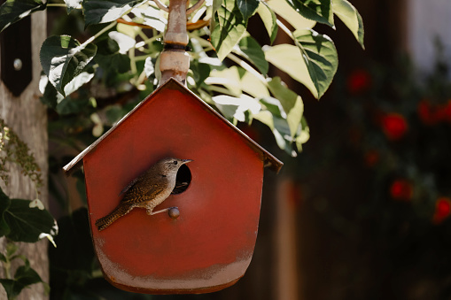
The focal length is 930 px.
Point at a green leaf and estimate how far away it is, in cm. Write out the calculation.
Position in the image: (318, 57)
Edges: (307, 30), (328, 87)
Span in pixels = √((328 - 307)² + (87 - 30)²) = 61 px
Real span ≈ 6.4 cm
Distance = focal length × real span / span in pixels = 930 × 6.4 / 61 = 97.6 cm
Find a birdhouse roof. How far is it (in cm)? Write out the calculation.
Position in the image: (219, 117)
Edges: (68, 163), (283, 163)
Span in pixels = 283 - 68 = 215 px
Real span ≈ 22.4 cm
Distance = focal length × real span / span in pixels = 930 × 22.4 / 215 = 96.9 cm
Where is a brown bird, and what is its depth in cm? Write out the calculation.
Position in the image: (146, 190)
Edges: (98, 229), (190, 159)
Span in pixels = √((190 - 98)² + (229 - 159)²) = 116 px
Real span ≈ 11.3 cm
Distance = focal length × real span / span in pixels = 930 × 11.3 / 116 = 90.6 cm
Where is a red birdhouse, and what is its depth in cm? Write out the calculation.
Position in the image: (199, 201)
Edges: (174, 80), (178, 291)
Span in pixels = √((178 - 174)² + (291 - 80)²) = 211 px
Real span ≈ 21.5 cm
Distance = focal length × real span / span in pixels = 930 × 21.5 / 211 = 94.8 cm
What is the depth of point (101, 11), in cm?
89.9
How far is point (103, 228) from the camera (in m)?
0.92
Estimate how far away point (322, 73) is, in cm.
97.0
